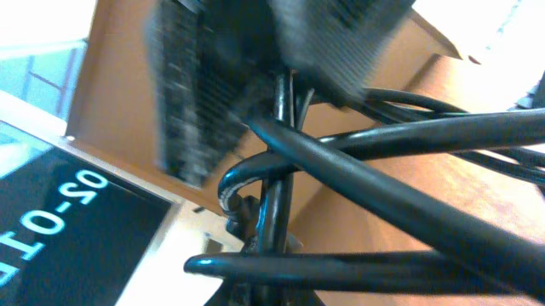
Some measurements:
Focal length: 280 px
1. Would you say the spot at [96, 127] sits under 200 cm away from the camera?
Yes.
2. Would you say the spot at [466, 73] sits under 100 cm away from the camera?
Yes.
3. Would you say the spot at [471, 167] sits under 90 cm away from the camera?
Yes.
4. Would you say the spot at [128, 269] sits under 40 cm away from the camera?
No.
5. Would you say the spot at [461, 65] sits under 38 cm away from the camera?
No.
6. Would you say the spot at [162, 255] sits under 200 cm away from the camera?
Yes.
